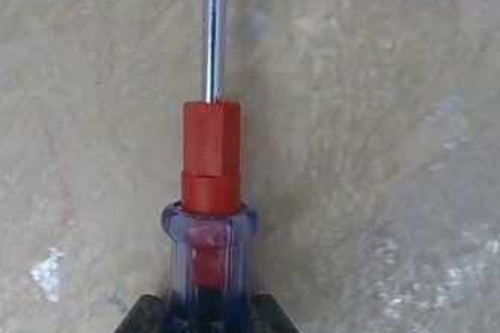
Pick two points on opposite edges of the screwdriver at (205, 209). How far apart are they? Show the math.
Actual size ≈ 1.8 cm
Edge pixels: (165, 209), (252, 209)
Size in pixels = 252 - 165 = 87 px
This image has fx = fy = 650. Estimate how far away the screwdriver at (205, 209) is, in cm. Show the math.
Depth = focal length × actual size / size in pixels = 650 × 1.8 / 87 = 13.4 cm
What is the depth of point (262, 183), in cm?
14.5
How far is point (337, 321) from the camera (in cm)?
15.3
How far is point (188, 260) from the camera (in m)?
0.13
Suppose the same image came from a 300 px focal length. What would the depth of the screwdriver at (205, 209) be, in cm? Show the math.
Depth = focal length × actual size / size in pixels = 300 × 1.8 / 87 = 6.2 cm
